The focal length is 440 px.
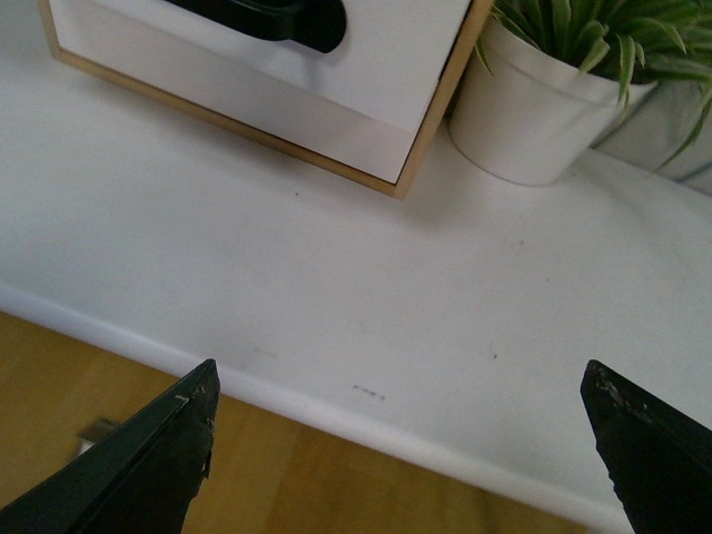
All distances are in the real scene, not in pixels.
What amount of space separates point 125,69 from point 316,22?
0.820 ft

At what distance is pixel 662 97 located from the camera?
0.51m

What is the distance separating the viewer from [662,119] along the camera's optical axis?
52.5cm

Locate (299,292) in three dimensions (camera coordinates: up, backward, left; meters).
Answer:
(-0.014, -0.309, 0.039)

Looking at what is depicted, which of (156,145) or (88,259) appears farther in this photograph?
(156,145)

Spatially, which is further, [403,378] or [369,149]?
[369,149]

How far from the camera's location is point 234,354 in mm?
265

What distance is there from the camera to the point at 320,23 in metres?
0.22

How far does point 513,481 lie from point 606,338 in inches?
6.49

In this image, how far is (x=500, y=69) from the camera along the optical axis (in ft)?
1.31

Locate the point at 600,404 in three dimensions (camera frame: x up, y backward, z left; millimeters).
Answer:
(-28, -94, -52)

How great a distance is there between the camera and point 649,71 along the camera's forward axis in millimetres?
391

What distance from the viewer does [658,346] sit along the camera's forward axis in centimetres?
37.0

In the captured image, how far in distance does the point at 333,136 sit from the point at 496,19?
17.7 cm

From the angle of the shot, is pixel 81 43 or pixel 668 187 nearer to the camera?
pixel 81 43

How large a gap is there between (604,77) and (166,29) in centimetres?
34.5

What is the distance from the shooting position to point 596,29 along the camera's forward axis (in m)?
0.32
